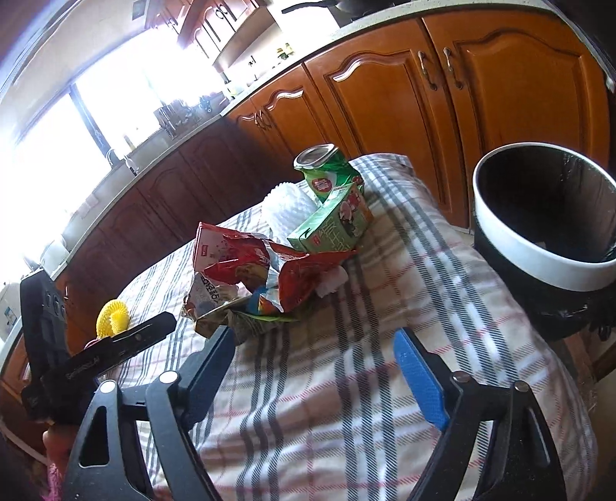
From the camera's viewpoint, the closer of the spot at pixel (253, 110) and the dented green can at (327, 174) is the dented green can at (327, 174).
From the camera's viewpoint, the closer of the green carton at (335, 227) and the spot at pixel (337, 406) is the spot at pixel (337, 406).
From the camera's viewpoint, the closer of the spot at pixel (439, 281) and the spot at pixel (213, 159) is the spot at pixel (439, 281).
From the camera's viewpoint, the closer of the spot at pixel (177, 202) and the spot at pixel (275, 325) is the spot at pixel (275, 325).
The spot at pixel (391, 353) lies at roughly 13.9 cm from the camera.
